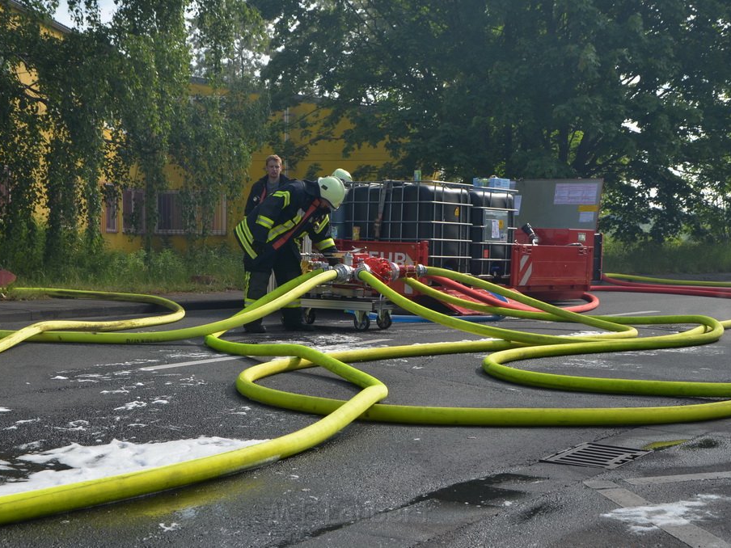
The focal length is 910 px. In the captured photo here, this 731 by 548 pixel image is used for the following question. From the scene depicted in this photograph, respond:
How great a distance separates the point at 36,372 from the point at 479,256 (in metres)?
7.60

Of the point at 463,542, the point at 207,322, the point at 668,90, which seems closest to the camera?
the point at 463,542

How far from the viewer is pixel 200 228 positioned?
19989 millimetres

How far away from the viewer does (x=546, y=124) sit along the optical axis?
22908 mm

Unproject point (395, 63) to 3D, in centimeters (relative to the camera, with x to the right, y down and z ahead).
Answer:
(80, -569, 2463)

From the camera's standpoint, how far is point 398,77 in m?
24.8

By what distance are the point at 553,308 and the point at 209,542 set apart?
683cm

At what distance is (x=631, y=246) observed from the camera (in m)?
27.4

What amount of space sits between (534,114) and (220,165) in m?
8.73

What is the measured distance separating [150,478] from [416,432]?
5.67 feet

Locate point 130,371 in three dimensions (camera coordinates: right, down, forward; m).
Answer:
(-1.68, 0.70, 6.48)

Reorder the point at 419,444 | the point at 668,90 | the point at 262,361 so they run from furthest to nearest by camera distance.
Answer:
the point at 668,90 → the point at 262,361 → the point at 419,444

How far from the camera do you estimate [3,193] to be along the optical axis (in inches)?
558

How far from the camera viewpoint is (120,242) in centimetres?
2458

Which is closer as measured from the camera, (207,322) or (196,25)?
(207,322)

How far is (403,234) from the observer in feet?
39.5

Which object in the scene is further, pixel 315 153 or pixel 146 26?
pixel 315 153

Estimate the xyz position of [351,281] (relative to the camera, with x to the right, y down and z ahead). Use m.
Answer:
(-0.15, 0.08, 9.49)

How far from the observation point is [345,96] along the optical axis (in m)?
24.9

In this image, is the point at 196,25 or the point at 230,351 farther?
the point at 196,25

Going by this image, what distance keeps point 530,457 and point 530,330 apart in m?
5.80

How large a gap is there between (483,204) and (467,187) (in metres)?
0.38

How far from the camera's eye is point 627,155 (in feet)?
73.7
